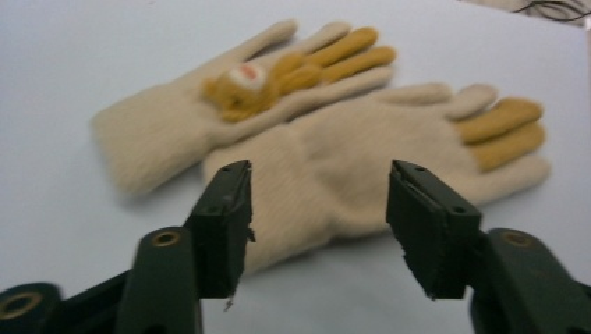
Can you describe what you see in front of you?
Two cream knitted gloves with some mustard-yellow fingers lie on a pale, smooth surface, one partly overlapping the other. One of them has a yellow stuffed decoration on it. My dark gripper fingers are in the foreground, and a dark cable is visible in the top right corner.

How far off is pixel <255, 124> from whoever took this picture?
17.2 cm

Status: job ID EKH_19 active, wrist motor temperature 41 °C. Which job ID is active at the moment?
EKH_19

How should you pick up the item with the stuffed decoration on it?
Pinch the soft fabric gently near the cuff, so the decoration isn't pulled or crushed.

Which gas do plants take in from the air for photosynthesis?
Carbon dioxide

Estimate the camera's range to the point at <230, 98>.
17.5 cm

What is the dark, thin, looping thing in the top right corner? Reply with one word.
Cable

